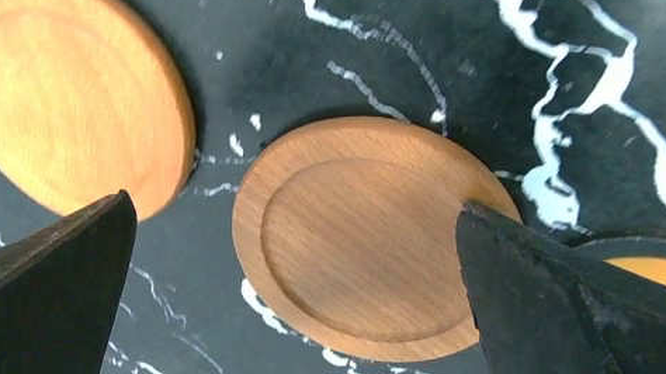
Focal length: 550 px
Suppose you drive the end effector forward by 8.1 cm. Would you still come up short of the orange disc at column 72, row 92? (yes/no)
Answer: no
The orange disc at column 72, row 92 is to the right of the end effector, true? (yes/no)
Answer: no
